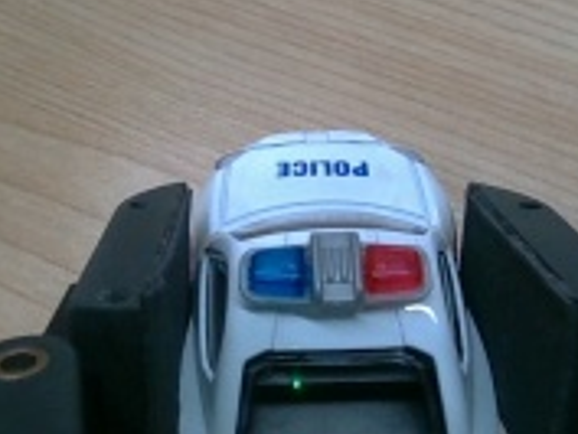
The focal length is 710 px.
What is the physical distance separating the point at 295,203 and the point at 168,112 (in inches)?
2.48

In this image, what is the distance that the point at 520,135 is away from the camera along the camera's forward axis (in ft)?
0.435

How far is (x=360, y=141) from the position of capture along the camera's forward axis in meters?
0.094

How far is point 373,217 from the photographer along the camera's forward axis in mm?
85

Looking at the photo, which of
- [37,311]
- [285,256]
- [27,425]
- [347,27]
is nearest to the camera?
[27,425]

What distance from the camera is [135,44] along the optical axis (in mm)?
147

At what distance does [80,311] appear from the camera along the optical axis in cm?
6.8

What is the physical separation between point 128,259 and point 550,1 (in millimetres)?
109

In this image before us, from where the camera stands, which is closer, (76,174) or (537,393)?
(537,393)

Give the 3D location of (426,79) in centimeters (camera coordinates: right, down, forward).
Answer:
(2.7, -2.7, 13.9)

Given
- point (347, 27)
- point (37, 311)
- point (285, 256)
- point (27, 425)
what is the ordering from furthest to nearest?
point (347, 27) > point (37, 311) > point (285, 256) > point (27, 425)

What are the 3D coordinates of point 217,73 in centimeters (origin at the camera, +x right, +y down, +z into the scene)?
(-1.5, -2.9, 14.2)

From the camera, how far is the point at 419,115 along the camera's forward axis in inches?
5.34

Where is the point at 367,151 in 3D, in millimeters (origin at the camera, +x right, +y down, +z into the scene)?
(10, -9, 92)

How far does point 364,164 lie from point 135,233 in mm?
30

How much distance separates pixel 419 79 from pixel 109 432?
9.4 cm

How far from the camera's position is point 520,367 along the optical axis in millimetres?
79

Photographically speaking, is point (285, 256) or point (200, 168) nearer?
point (285, 256)

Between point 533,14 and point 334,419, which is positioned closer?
point 334,419

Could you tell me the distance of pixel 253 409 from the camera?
72 mm

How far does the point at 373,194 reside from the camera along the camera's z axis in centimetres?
8.7

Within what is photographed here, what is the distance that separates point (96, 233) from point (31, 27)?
0.052 m
